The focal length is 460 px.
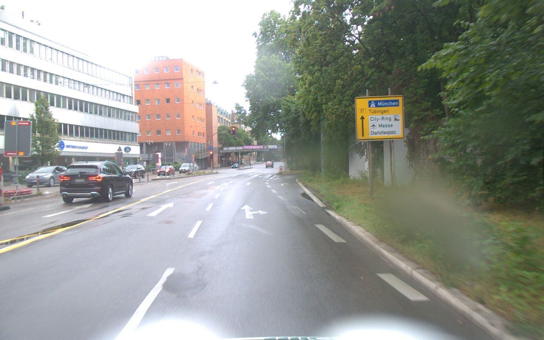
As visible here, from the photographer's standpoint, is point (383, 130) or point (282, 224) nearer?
point (282, 224)

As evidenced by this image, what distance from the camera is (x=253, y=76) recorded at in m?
78.6

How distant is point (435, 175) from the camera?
18.2 metres

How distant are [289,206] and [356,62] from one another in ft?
24.2

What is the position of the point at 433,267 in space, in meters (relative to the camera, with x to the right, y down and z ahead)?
(2.25, 1.37, 6.58)

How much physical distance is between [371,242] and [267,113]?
70352mm

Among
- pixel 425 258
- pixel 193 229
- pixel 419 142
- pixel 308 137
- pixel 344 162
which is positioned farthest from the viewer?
pixel 308 137

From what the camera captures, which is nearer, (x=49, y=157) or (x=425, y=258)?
(x=425, y=258)

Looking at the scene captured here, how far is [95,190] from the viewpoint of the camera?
1773 cm

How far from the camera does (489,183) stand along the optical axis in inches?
461

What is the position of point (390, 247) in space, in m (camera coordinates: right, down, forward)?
(2.11, 1.42, 8.46)

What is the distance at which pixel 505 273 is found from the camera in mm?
4952

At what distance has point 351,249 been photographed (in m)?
8.93

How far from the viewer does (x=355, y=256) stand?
8189 mm

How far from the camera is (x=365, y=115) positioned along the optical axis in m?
16.2

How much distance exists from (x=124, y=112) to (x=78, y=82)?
851cm

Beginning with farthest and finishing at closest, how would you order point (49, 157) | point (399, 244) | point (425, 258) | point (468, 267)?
point (49, 157)
point (399, 244)
point (425, 258)
point (468, 267)

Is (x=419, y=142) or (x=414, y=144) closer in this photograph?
(x=419, y=142)

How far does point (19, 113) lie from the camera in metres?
52.9

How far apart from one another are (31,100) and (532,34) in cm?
5955

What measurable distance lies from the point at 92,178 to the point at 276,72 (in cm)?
5957

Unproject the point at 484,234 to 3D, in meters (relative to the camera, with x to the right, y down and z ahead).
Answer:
(2.71, 0.83, 5.95)

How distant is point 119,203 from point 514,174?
1366 cm
